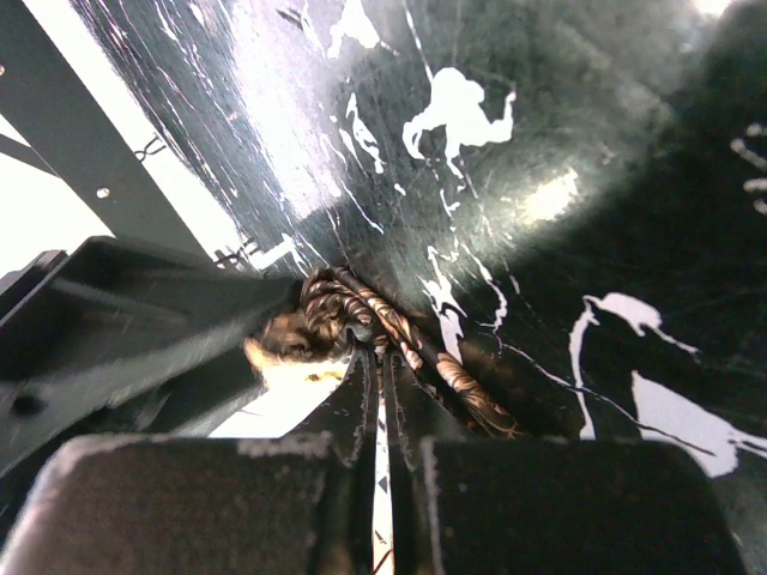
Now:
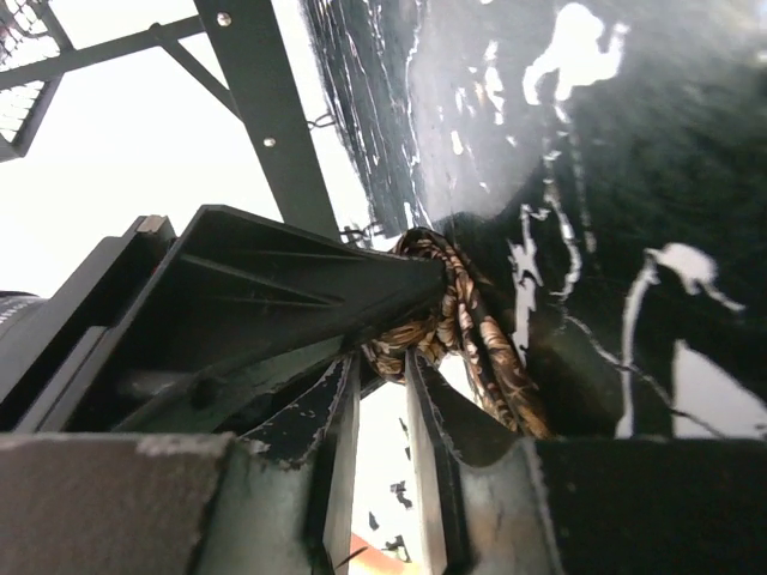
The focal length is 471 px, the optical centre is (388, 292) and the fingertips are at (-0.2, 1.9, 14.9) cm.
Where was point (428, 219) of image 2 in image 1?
[315, 251]
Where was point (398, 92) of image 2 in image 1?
[244, 132]
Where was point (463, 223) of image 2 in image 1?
[359, 257]
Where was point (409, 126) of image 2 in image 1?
[267, 164]
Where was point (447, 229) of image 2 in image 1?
[342, 261]
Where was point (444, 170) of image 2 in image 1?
[323, 209]
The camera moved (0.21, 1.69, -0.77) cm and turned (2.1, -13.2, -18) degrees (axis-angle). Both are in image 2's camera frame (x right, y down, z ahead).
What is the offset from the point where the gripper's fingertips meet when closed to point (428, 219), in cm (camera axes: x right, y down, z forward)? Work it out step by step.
Same point in image 1: (315, 251)
Lens distortion: small
Without the rotation = (315, 251) rotated by (-2.1, 13.2, 18) degrees = (436, 265)
Shift in y = 265 - 219 = 46 px
Pixels from centre = 265 - 292 = -27 px
Depth = (focal length · move down - pixels from centre · move ahead) / shift = (471 · 1.69 - (-27) · (-0.77)) / 46 = (795.99 - 20.79) / 46 = 775.2 / 46 = 16.9 cm
Right of the camera = (x - centre x) · depth / focal length = (428 - 388) · 16.9 / 471 = 1.4 cm
Down from the camera = (y - centre y) · depth / focal length = (219 - 292) · 16.9 / 471 = -2.6 cm
Offset = (right, down, depth) - fingertips = (1.4, -2.6, 16.9) - (-0.2, 1.9, 14.9) = (1.6, -4.5, 2.0) cm
If I closed now, would that point be between the fingertips? no
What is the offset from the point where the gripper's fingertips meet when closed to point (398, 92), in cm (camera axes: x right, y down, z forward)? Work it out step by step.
Same point in image 1: (244, 132)
Lens distortion: small
Without the rotation = (244, 132) rotated by (-2.1, 13.2, 18) degrees = (407, 137)
Shift in y = 137 - 92 = 45 px
Pixels from centre = 137 - 292 = -155 px
Depth = (focal length · move down - pixels from centre · move ahead) / shift = (471 · 1.69 - (-155) · (-0.77)) / 45 = (795.99 - 119.35) / 45 = 676.64 / 45 = 15.0 cm
Right of the camera = (x - centre x) · depth / focal length = (398 - 388) · 15.0 / 471 = 0.3 cm
Down from the camera = (y - centre y) · depth / focal length = (92 - 292) · 15.0 / 471 = -6.4 cm
Offset = (right, down, depth) - fingertips = (0.3, -6.4, 15.0) - (-0.2, 1.9, 14.9) = (0.5, -8.3, 0.1) cm
If I closed now, would that point be between the fingertips? no
